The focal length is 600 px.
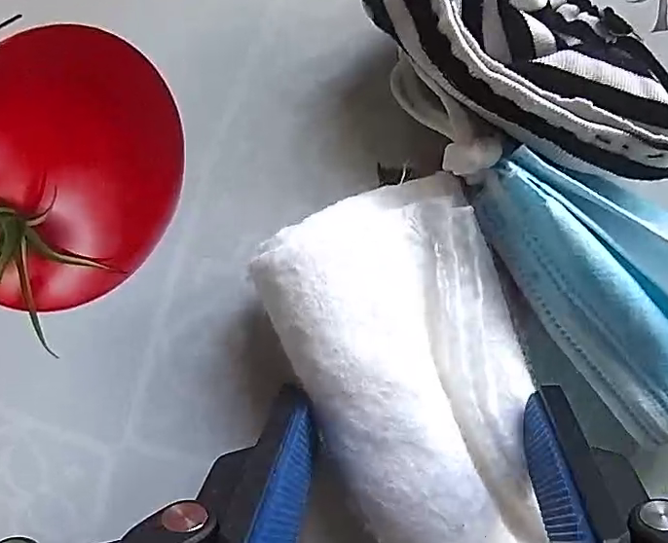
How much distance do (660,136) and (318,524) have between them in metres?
0.117

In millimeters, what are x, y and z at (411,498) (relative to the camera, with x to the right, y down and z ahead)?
(14, 44, 110)

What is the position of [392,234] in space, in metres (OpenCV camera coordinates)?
(0.011, -0.007, 0.117)

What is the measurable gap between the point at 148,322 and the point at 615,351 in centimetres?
10.4

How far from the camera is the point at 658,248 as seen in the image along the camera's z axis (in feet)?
0.399

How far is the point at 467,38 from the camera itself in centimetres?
10.9

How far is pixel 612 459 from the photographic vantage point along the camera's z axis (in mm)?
88

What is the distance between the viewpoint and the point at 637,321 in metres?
0.118

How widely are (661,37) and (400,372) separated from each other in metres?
0.132

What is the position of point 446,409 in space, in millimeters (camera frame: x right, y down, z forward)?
(22, 27, 115)

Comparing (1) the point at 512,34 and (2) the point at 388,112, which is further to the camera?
(2) the point at 388,112

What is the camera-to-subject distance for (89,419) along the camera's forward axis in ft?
0.411

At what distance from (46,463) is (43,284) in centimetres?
4.1

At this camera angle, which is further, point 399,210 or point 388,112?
point 388,112

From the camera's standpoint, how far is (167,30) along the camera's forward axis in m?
0.132

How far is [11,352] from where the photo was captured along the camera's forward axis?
123mm

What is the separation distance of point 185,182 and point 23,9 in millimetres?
65

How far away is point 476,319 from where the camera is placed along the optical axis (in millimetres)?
120

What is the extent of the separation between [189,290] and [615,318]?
3.69 inches

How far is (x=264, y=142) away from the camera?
0.441 feet
